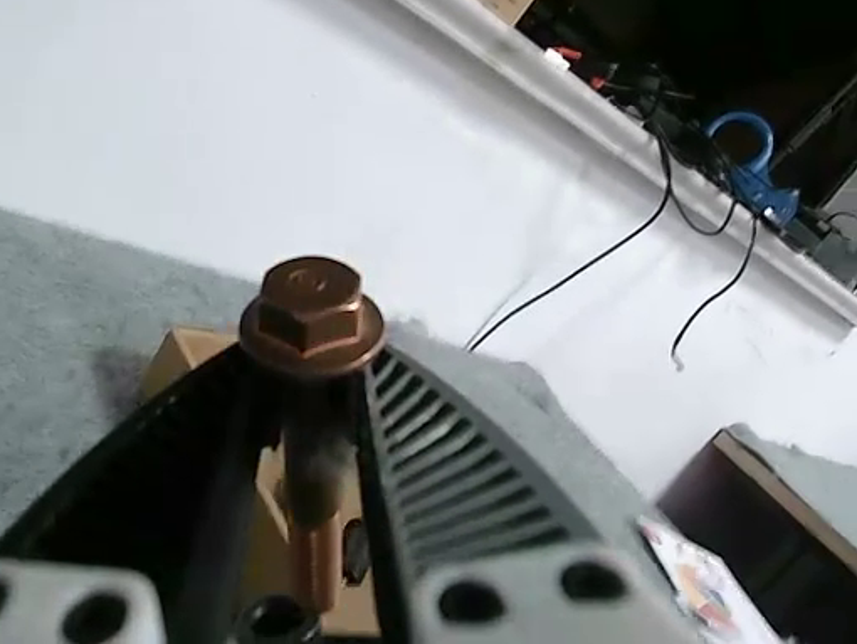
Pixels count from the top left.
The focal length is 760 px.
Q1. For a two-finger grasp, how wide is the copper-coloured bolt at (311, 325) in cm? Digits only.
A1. 2.2

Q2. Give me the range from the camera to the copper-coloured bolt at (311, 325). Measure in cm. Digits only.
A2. 11.4

